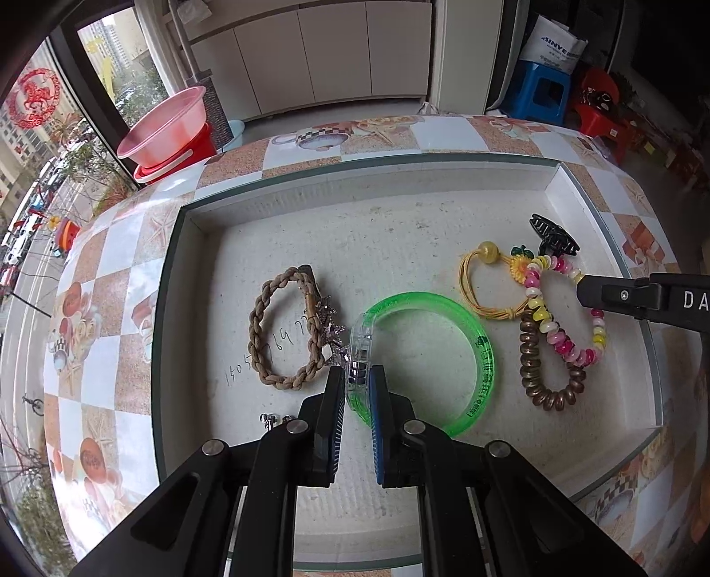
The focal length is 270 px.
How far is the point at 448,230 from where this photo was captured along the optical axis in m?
0.165

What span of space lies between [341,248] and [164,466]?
0.161 m

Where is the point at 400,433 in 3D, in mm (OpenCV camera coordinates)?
(13, 40, 76)

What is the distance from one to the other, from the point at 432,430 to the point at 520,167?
188 millimetres

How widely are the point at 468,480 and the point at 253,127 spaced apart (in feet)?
5.290

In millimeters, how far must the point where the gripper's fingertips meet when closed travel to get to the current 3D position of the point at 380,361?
14

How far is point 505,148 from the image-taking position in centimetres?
19.7

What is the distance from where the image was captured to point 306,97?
1.073m

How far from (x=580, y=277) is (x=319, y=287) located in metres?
0.165

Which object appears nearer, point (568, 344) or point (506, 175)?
point (568, 344)

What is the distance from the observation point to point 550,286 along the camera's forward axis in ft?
0.481

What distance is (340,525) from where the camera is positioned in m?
0.108

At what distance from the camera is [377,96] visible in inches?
43.19

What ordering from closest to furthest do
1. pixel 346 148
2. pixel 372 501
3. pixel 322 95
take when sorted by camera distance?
pixel 372 501
pixel 346 148
pixel 322 95

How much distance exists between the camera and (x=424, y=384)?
131 mm

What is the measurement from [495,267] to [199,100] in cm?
98.6

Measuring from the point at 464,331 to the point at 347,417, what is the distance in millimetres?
76

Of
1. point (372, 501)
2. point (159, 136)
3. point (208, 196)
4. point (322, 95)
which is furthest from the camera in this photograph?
point (322, 95)

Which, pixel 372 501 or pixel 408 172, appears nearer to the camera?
pixel 372 501

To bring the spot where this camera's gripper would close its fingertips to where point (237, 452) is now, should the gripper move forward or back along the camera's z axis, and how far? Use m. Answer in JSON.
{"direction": "back", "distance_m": 0.062}

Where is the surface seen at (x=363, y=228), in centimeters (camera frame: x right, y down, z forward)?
(0.3, -4.7, 16.9)

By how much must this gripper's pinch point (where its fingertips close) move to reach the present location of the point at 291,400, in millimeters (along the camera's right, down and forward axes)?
(-34, 15, 2)

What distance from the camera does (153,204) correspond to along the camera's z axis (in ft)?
0.658

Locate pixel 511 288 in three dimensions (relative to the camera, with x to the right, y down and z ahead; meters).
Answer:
(0.093, -0.009, 0.147)

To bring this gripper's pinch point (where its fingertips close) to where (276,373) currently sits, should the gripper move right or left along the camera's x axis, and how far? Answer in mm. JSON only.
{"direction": "left", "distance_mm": 43}

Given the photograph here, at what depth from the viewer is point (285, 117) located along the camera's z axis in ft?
3.866

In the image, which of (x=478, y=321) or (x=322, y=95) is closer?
(x=478, y=321)
